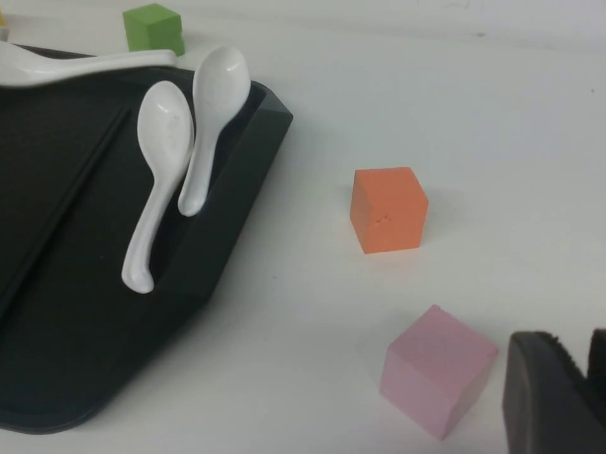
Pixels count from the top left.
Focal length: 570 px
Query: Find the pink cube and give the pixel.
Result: (435, 376)
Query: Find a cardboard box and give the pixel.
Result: This image doesn't seem to have a cardboard box in it.
